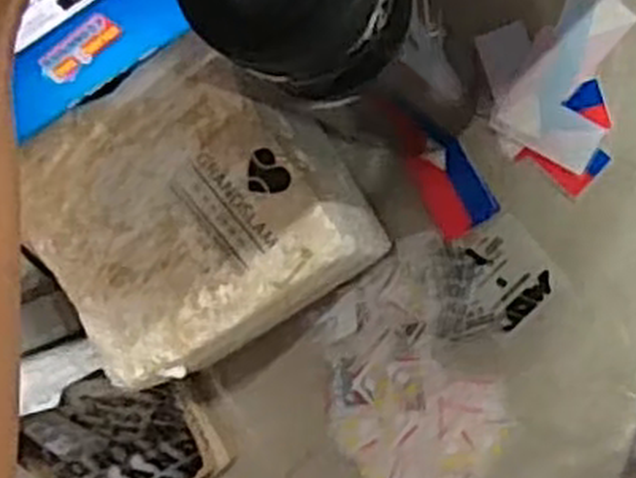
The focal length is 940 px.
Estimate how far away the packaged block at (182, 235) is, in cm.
50.8
